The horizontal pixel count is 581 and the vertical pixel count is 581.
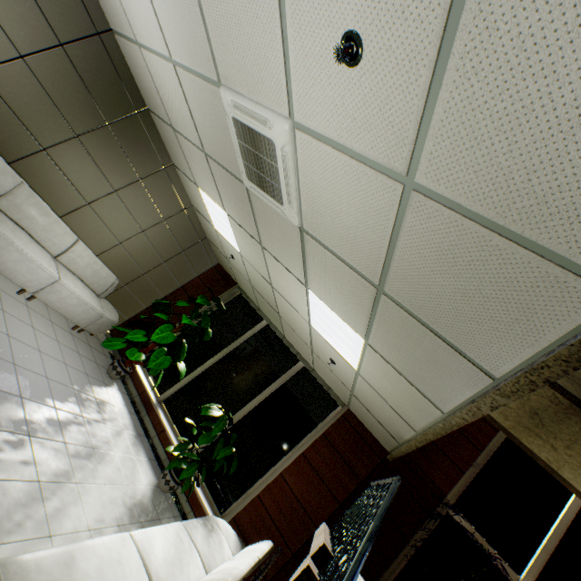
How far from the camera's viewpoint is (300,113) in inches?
76.0

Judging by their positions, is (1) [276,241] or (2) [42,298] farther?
(2) [42,298]

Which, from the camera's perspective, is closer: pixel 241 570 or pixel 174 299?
pixel 241 570

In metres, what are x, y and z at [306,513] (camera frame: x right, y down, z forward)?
(0.26, 3.67, 4.78)

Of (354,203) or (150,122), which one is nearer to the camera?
(354,203)

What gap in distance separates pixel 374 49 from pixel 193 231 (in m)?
6.26

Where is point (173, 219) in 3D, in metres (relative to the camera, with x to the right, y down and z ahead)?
(-2.57, -1.57, 6.41)

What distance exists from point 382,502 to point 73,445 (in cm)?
352

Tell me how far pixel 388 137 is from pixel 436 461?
5.51 metres

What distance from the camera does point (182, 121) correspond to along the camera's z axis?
12.6 feet

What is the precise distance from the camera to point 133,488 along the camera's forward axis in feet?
13.2

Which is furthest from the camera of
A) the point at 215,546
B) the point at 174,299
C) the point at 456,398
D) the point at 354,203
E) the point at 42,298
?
the point at 174,299

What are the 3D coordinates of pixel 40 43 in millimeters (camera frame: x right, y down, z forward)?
(-3190, -3155, 3705)

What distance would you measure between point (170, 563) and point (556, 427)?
505cm

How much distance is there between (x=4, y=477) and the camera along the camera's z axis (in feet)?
7.99

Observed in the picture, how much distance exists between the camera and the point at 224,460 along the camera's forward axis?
4949 millimetres

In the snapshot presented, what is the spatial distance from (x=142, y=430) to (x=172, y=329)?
1.96m

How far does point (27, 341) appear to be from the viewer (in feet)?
13.1

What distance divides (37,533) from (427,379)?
3515mm

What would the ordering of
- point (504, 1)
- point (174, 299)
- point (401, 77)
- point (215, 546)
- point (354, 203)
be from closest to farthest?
point (504, 1), point (401, 77), point (354, 203), point (215, 546), point (174, 299)

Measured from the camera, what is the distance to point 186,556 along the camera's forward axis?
2.80 meters

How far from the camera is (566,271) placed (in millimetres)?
1193

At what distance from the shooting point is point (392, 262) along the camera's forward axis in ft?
6.73
